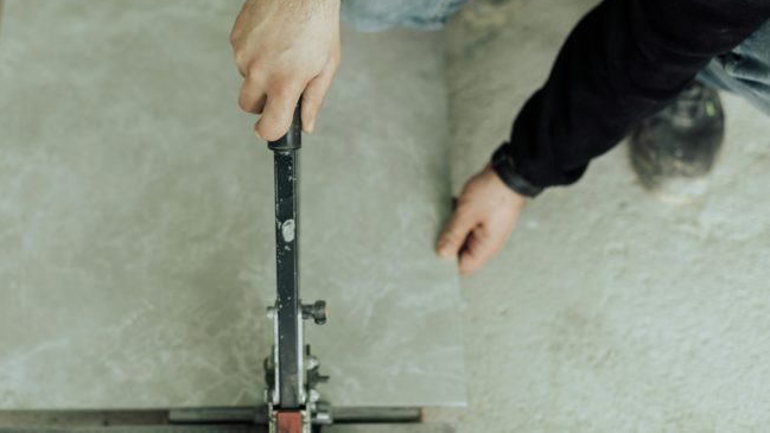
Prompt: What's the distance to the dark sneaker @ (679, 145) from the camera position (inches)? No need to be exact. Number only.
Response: 54

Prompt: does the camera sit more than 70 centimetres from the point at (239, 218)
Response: yes

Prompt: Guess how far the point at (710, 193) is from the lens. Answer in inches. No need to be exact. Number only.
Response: 54

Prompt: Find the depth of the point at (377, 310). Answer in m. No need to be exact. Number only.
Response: 1.22

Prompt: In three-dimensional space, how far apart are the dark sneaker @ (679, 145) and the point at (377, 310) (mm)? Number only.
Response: 429

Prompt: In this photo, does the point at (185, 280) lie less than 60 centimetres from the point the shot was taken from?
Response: no

